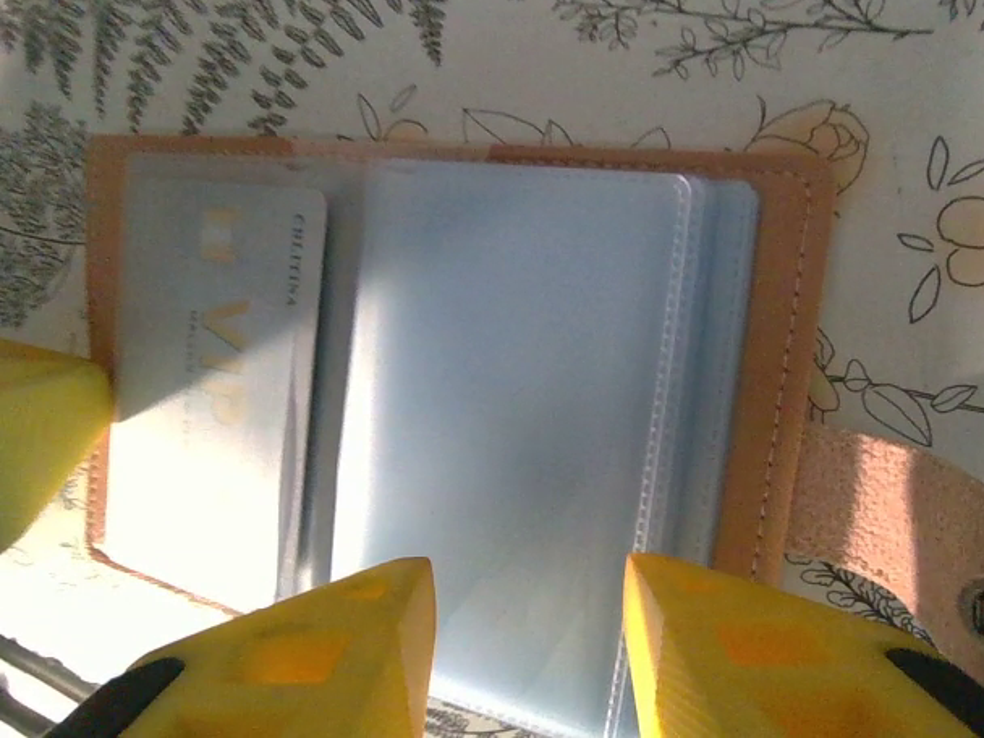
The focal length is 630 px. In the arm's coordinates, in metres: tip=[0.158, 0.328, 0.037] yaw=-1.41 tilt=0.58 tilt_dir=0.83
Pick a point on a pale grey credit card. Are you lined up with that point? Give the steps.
Pale grey credit card: at (220, 256)
Where the gripper would land: (561, 560)
Gap right in the image ≈ -0.073 m
Gap up in the image ≈ 0.056 m
Image right, in the arm's axes = (cos(yaw), sin(yaw)) = (cos(-1.41), sin(-1.41)) = (0.160, -0.987)
Image up, in the arm's axes = (-sin(yaw), cos(yaw)) = (0.987, 0.160)
Move = gap right * image right + gap up * image up = -0.073 * (0.160, -0.987) + 0.056 * (0.987, 0.160) = (0.044, 0.081) m
Target = tip + move = (0.158, 0.328) + (0.044, 0.081) = (0.202, 0.409) m
Length of the move = sqrt(0.044^2 + 0.081^2) = 0.092 m
Lined up (within 0.02 m)? 0.092 >= 0.02, so no
